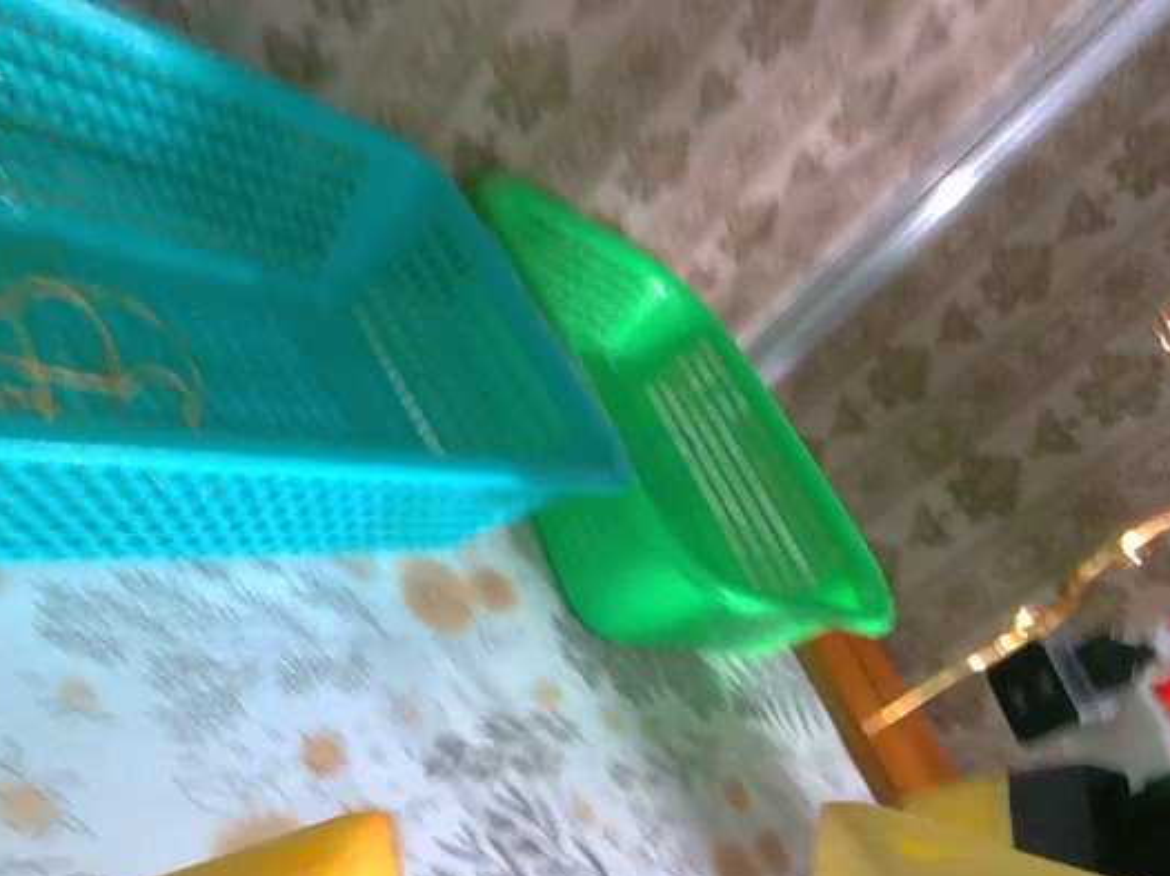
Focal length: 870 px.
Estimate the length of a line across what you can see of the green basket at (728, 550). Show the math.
True size ~ 36.3 cm
Edge pixels: (475, 187), (767, 650)
Apparent size = sqrt((767 - 475)**2 + (650 - 187)**2) = 547 px
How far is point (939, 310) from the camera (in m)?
0.833
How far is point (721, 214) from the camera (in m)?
0.764
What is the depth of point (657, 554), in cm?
44.1
